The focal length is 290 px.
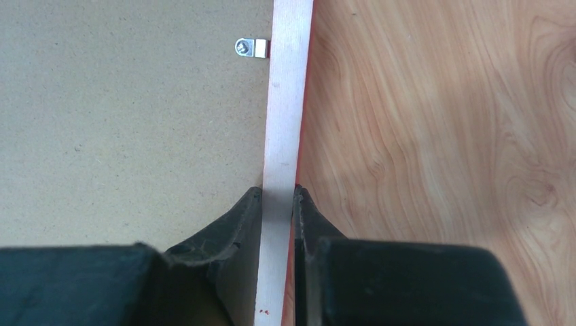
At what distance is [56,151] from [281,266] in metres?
0.142

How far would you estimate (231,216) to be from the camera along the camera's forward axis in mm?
104

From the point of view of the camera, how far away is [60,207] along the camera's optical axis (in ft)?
0.575

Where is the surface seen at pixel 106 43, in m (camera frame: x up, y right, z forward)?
(0.058, -0.087, 0.141)

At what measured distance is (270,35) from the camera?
13.1 centimetres

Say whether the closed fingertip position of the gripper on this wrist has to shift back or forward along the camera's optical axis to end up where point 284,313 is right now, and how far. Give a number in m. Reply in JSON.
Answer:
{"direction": "forward", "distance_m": 0.019}

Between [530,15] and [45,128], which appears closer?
[530,15]

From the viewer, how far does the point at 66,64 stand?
0.483 ft

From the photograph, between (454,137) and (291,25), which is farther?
(454,137)

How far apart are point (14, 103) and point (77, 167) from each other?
0.047 metres

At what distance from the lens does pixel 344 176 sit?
151 millimetres

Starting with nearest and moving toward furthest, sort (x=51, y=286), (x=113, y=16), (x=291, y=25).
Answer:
(x=51, y=286)
(x=291, y=25)
(x=113, y=16)

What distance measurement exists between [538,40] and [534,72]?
0.013 meters

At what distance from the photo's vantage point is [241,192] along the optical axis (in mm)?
156

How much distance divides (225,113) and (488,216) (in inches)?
5.59

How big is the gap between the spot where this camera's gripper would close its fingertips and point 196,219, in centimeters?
4.9

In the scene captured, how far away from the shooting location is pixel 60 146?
162mm

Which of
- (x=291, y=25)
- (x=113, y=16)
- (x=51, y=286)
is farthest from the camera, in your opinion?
(x=113, y=16)

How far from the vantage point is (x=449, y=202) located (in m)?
0.147

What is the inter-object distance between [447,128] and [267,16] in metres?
0.098

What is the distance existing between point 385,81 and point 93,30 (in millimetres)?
143

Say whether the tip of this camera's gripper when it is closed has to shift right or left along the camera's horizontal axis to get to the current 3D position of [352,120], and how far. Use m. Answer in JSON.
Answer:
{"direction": "right", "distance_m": 0.039}

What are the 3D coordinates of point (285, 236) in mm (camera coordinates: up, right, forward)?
(-37, 0, 142)

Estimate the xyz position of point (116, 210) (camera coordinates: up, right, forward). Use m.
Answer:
(-0.029, -0.099, 0.170)

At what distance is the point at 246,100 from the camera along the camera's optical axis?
0.463 ft

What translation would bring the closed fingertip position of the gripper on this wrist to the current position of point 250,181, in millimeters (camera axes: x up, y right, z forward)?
(7, -12, 4)

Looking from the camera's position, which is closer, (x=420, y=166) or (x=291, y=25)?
(x=291, y=25)
